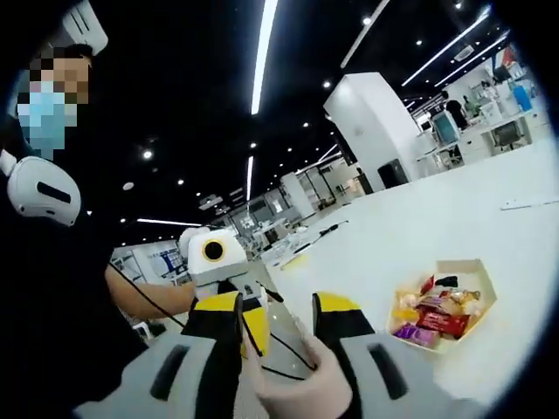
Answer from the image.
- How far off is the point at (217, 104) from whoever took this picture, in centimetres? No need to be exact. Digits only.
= 220
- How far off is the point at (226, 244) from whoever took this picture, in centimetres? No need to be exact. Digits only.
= 22
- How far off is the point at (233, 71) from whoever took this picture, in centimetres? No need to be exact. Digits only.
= 172
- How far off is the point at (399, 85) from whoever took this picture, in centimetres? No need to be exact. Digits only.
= 330
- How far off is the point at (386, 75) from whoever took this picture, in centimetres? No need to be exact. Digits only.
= 277
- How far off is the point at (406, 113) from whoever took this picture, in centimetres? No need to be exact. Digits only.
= 238
